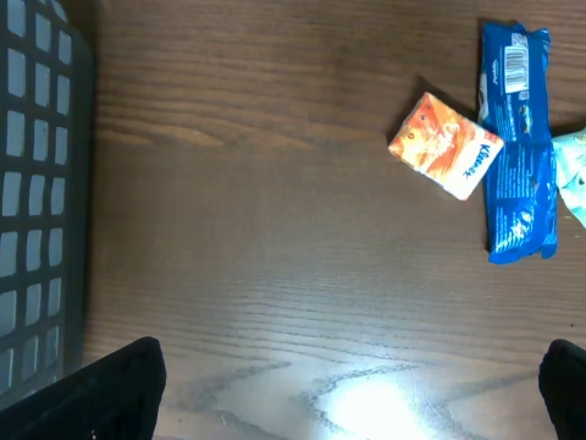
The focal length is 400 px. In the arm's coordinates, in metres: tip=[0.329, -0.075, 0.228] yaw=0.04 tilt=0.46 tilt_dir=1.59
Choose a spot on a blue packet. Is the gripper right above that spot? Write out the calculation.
Blue packet: pixel (518, 146)
Going straight down, the gripper lands at: (345, 263)
Gap right in the picture ≈ 0.129 m
Gap up in the picture ≈ 0.093 m
Picture right, in the arm's axes = (cos(yaw), sin(yaw)) = (cos(0.04), sin(0.04)) = (0.999, 0.040)
Picture up, in the arm's axes = (-sin(yaw), cos(yaw)) = (-0.040, 0.999)
Move = gap right · picture right + gap up · picture up = 0.129 · (0.999, 0.040) + 0.093 · (-0.040, 0.999) = (0.125, 0.098) m
New position = tip + move = (0.329, -0.075) + (0.125, 0.098) = (0.454, 0.023) m
Length of the move = √(0.125² + 0.098²) = 0.159 m
Lined up (within 0.02 m)? 0.159 ≥ 0.02, so no
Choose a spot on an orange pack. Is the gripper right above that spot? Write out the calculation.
Orange pack: pixel (444, 144)
Going straight down, the gripper lands at: (345, 263)
Gap right in the picture ≈ 0.074 m
Gap up in the picture ≈ 0.093 m
Picture right, in the arm's axes = (cos(yaw), sin(yaw)) = (cos(0.04), sin(0.04)) = (0.999, 0.040)
Picture up, in the arm's axes = (-sin(yaw), cos(yaw)) = (-0.040, 0.999)
Move = gap right · picture right + gap up · picture up = 0.074 · (0.999, 0.040) + 0.093 · (-0.040, 0.999) = (0.070, 0.096) m
New position = tip + move = (0.329, -0.075) + (0.070, 0.096) = (0.399, 0.021) m
Length of the move = √(0.070² + 0.096²) = 0.119 m
Lined up (within 0.02 m)? 0.119 ≥ 0.02, so no
